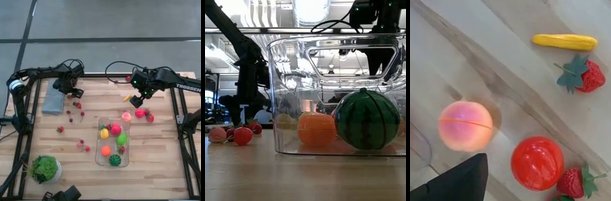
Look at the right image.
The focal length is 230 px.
i need the depth for the red tomato at pixel column 536, row 162
Measure in cm. Digits only. Answer: 22.4
The red tomato at pixel column 536, row 162 width? Measure in cm. Digits only. Answer: 5.3
